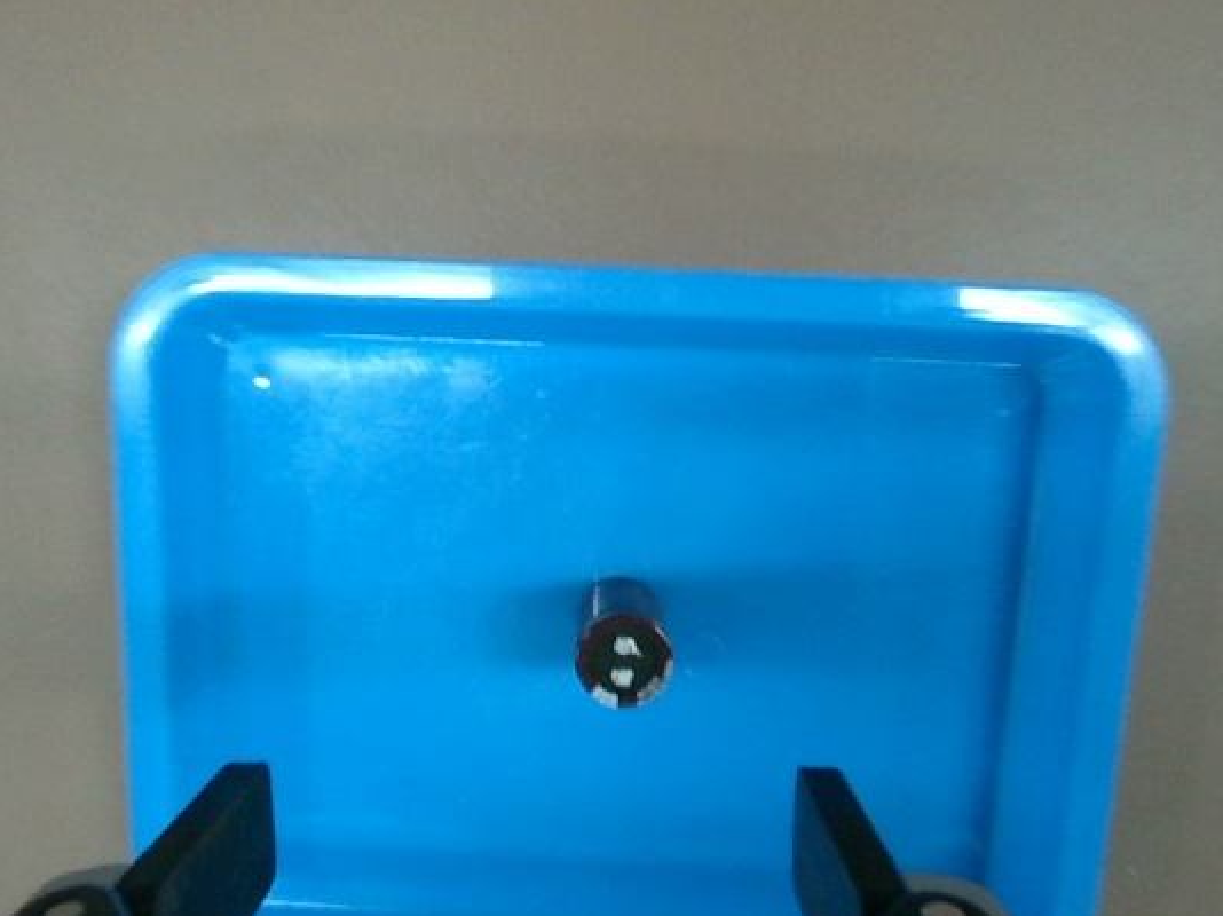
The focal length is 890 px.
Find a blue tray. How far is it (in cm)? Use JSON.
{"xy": [873, 488], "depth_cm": 30.9}
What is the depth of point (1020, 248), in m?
0.30
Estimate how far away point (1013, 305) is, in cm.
26.8
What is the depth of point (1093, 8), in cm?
28.5
